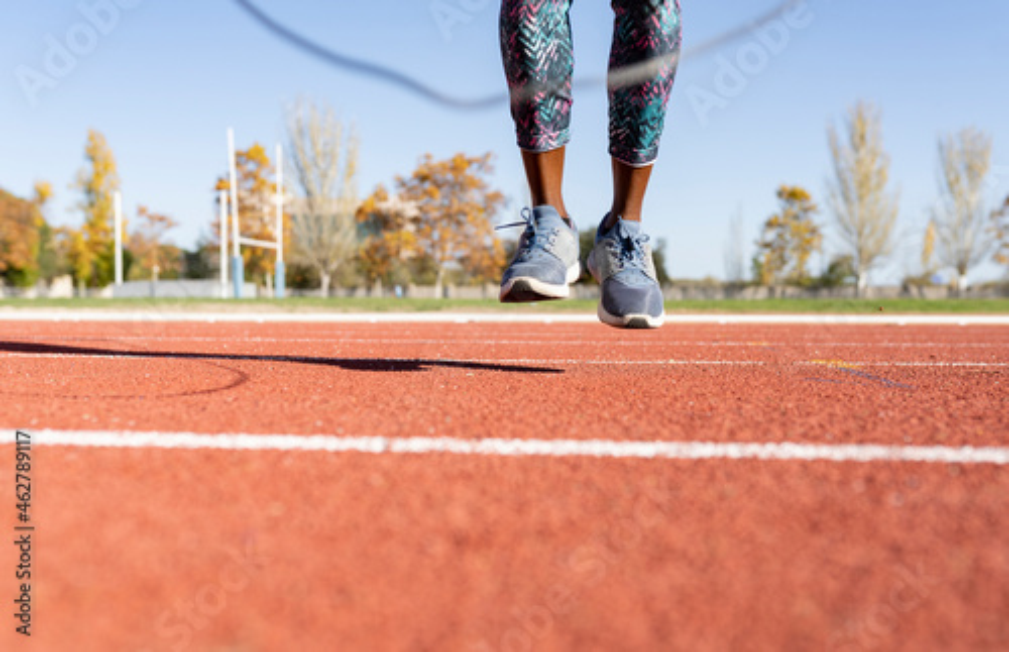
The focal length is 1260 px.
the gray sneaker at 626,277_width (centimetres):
9
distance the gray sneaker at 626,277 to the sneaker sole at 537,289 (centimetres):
17
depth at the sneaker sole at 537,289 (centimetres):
196
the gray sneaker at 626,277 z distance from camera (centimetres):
204
